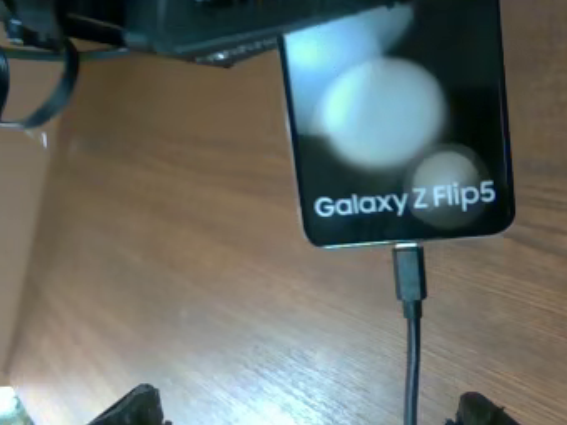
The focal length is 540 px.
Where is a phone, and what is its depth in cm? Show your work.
Pixel: (392, 70)
Edge pixels: (287, 91), (504, 75)
Span in pixels = √((504 - 287)² + (91 - 75)²) = 218 px
Actual span ≈ 6.8 cm
Depth = focal length × actual span / span in pixels = 540 × 6.8 / 218 = 16.8 cm
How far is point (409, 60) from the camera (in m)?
0.17
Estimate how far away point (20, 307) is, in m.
0.84
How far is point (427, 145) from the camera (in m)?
0.17
